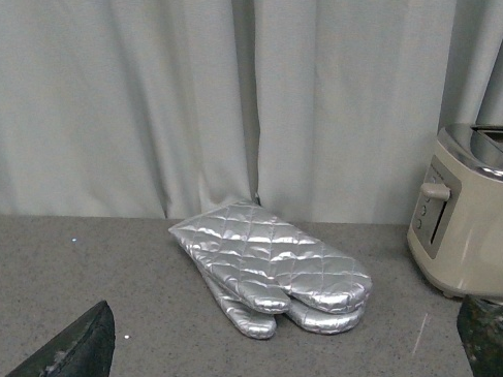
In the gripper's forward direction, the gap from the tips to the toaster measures 32.0 cm.
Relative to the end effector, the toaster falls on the right.
